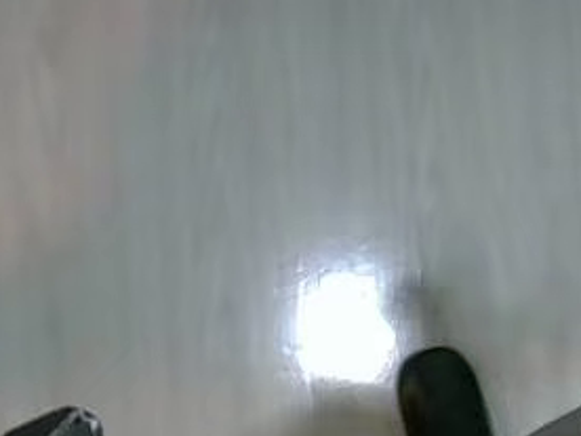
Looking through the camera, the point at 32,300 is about 0.654 metres away.
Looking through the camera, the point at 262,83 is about 0.707 metres away.
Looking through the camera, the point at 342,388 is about 0.676 metres away.
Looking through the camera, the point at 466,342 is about 0.689 metres away.
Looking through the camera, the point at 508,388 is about 0.692 metres away.
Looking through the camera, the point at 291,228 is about 0.689 metres away.
